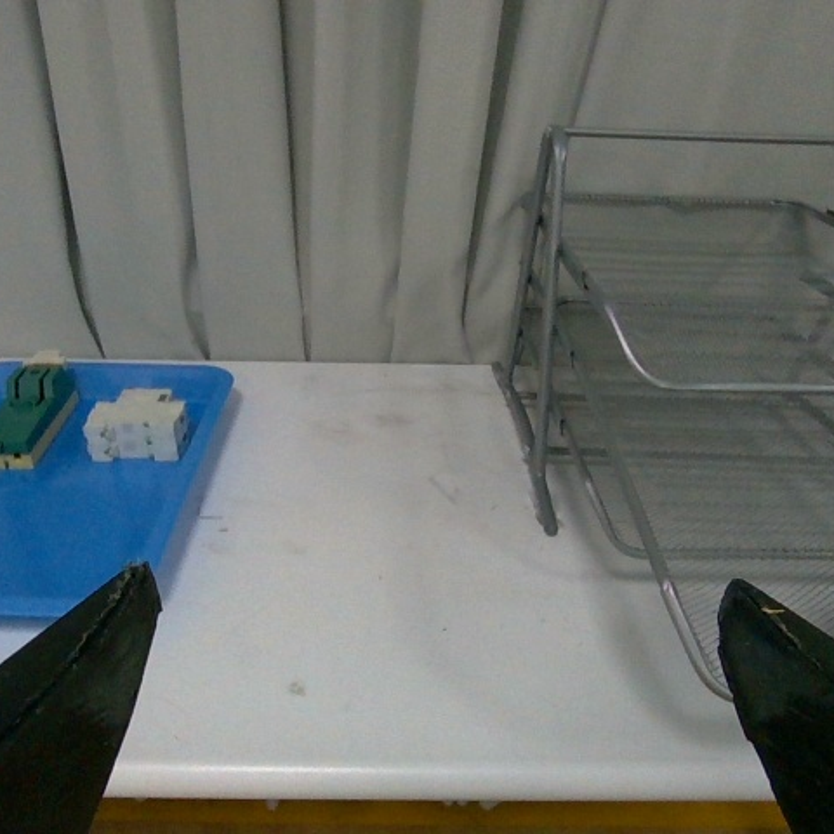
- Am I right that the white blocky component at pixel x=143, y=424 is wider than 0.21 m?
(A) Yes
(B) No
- (B) No
